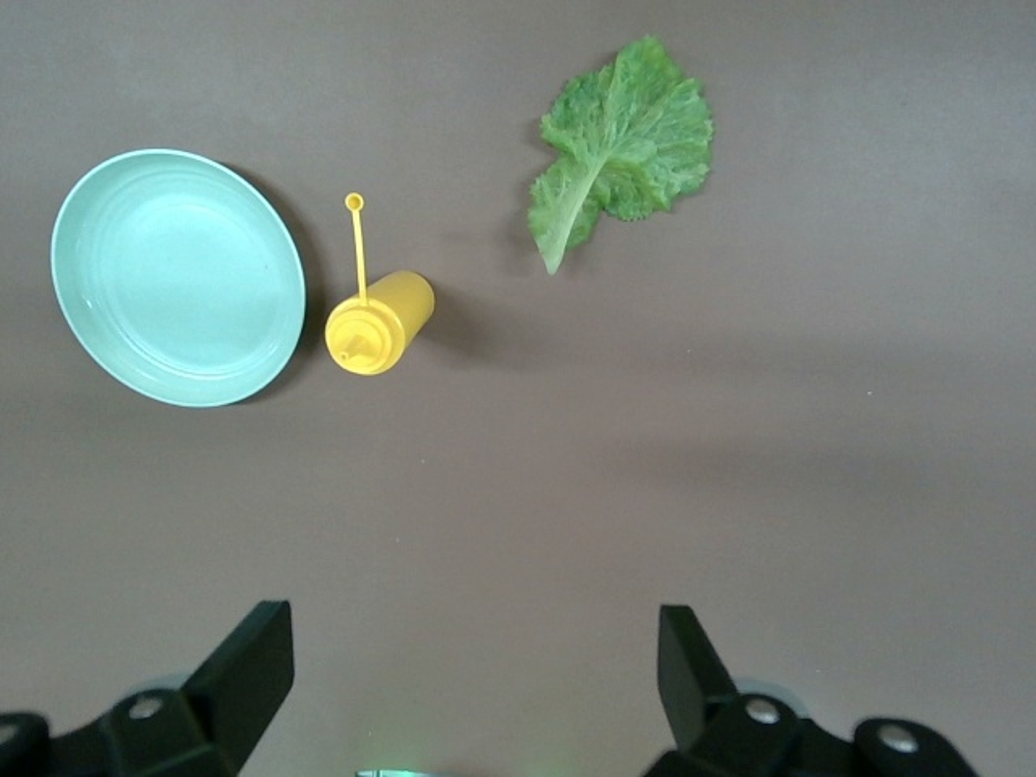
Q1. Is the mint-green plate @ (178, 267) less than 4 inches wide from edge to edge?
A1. nope

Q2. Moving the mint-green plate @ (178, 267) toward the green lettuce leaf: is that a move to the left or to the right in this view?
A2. right

